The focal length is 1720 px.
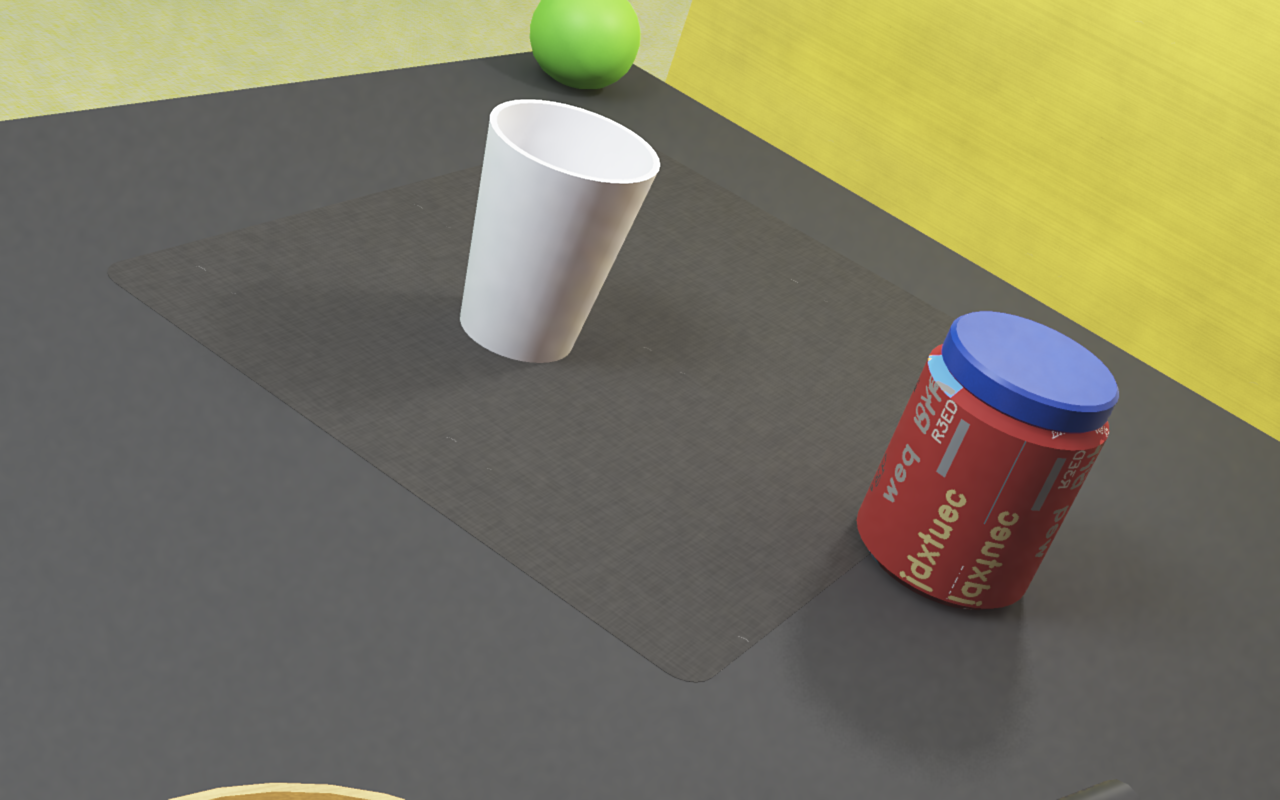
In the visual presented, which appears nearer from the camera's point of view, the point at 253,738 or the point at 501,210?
the point at 253,738

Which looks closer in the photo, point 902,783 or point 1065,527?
point 902,783

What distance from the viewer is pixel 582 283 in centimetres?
84.7

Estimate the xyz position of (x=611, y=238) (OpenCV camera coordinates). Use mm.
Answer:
(-14, -79, 837)

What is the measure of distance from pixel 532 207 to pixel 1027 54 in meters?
0.57

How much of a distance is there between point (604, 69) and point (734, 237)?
0.18 metres

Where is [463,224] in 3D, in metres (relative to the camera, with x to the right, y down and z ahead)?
(-0.101, -0.100, 0.979)

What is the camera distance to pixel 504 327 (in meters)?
0.86

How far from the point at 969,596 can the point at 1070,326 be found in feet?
1.27

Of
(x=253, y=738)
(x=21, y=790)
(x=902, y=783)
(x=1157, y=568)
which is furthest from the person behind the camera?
(x=1157, y=568)

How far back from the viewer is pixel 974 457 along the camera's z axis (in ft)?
2.48

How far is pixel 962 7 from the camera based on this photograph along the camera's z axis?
1270mm

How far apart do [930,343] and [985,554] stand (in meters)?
0.28

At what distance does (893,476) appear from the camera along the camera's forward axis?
2.599 ft

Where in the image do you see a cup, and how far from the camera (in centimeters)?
[549, 224], 81.9 centimeters

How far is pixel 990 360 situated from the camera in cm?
75.5

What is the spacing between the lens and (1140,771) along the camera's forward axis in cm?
73.5

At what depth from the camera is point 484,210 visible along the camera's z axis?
0.84 meters
